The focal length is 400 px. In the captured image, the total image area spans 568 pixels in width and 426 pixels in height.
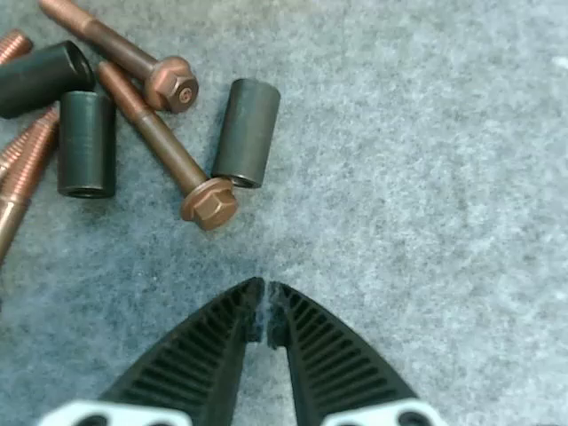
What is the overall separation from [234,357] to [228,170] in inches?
2.31

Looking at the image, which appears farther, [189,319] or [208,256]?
[208,256]

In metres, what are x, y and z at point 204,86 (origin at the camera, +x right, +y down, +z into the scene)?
(-0.033, -0.047, 0.149)

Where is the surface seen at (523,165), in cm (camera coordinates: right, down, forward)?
(7.9, -1.7, 13.9)

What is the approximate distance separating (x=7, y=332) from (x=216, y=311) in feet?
0.28

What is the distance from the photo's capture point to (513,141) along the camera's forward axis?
0.14 metres

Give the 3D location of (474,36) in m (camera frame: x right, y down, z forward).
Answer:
(0.066, -0.065, 0.147)

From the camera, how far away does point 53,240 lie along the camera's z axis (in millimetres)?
142

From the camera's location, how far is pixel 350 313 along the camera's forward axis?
134 millimetres

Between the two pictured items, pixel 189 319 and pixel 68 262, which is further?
pixel 68 262

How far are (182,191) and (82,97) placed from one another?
0.04 m

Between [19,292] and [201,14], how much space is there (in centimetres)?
12.0

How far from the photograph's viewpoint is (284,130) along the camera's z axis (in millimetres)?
145

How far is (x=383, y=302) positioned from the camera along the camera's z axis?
0.13 m

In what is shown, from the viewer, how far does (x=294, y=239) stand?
0.14 meters

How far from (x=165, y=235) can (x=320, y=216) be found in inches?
2.16

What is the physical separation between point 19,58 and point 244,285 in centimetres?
11.4

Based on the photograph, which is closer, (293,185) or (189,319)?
(189,319)

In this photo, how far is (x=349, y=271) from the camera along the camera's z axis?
13.6cm

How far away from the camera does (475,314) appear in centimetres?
13.2

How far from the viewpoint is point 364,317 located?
134 millimetres
